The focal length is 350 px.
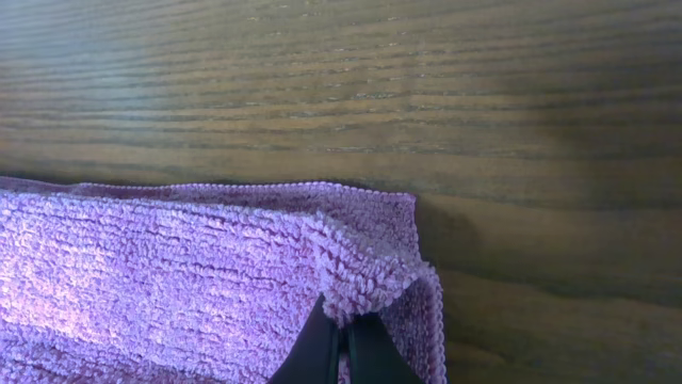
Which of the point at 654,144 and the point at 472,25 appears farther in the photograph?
the point at 472,25

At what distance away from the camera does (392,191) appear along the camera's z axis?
0.12 meters

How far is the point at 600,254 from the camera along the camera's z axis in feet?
0.33

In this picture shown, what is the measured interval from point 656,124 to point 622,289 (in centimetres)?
5.3

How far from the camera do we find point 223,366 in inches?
4.60

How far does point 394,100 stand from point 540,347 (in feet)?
0.31

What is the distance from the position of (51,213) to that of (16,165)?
66 millimetres

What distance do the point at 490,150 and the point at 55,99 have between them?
22.5 cm

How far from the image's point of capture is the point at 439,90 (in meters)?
0.13

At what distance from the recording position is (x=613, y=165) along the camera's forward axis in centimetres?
10.6

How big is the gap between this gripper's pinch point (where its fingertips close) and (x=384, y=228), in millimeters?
32

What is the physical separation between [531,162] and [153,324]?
143 millimetres

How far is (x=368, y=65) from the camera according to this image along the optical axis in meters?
0.14

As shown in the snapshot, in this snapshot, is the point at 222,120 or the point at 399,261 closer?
the point at 399,261

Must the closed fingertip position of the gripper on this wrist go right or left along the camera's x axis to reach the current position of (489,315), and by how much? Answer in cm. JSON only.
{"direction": "right", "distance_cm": 4.6}

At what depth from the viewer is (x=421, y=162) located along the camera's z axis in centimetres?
12.3

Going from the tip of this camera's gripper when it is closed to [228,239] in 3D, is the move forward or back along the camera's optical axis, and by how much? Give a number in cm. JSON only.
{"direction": "forward", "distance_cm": 2.6}

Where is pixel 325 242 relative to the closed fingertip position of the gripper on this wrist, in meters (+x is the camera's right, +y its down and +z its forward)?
(-0.003, -0.019, 0.009)

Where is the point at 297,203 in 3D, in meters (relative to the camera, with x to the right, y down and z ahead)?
(-0.014, 0.005, 0.125)

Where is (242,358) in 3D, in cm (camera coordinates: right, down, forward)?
(-3.2, 5.7, 11.6)

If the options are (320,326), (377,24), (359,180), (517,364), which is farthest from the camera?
(377,24)

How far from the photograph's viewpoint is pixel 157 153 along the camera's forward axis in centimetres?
15.8

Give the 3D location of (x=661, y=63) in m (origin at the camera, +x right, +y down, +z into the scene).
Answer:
(0.106, -0.041, 0.112)

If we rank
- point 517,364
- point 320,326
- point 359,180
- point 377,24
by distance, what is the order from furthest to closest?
point 377,24 → point 359,180 → point 517,364 → point 320,326

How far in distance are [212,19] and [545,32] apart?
15.3cm

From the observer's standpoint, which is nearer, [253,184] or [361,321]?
[361,321]

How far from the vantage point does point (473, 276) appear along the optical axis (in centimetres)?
10.7
